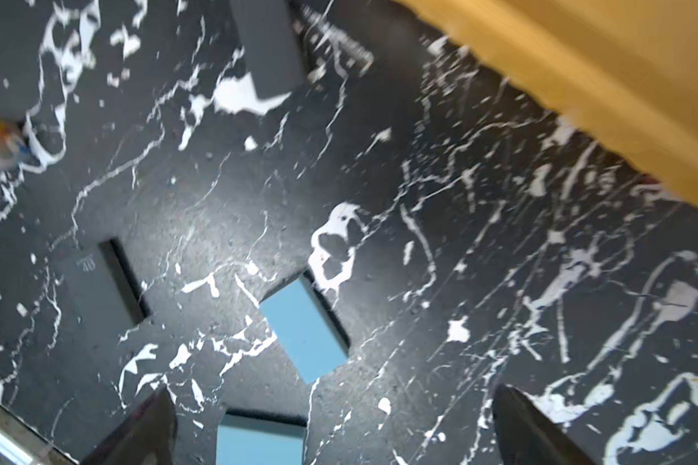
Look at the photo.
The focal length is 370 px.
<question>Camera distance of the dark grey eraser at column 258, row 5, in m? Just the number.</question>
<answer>0.165</answer>
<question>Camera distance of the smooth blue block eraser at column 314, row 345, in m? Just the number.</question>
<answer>0.177</answer>
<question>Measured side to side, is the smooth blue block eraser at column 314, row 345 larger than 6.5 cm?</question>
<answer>No</answer>
